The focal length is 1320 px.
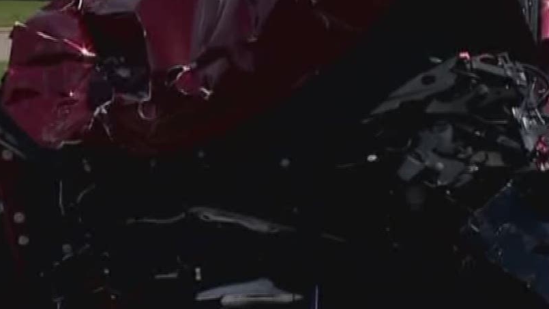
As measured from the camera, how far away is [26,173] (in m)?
4.57

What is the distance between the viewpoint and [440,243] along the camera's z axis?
4.17 m

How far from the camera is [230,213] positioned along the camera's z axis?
14.2 ft

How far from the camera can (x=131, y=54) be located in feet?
15.2

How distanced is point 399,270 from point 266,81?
2.44ft

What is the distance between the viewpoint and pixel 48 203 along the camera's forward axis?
4575 mm

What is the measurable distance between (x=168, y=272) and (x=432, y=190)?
0.94 metres

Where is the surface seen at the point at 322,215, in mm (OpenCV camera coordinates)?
(156, 198, 4301)

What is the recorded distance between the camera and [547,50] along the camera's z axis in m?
4.93

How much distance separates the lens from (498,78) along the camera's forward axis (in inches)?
168

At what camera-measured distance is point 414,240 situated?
420cm

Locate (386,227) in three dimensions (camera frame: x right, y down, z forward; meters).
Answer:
(0.36, 0.24, 4.24)

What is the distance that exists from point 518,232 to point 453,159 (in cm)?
35

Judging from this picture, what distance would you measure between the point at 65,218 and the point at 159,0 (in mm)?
813

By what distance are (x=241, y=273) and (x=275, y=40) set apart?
0.78 metres

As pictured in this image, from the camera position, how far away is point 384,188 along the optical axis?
13.8ft

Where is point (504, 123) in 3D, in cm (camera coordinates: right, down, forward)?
(73, -10, 414)

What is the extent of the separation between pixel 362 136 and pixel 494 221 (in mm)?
555
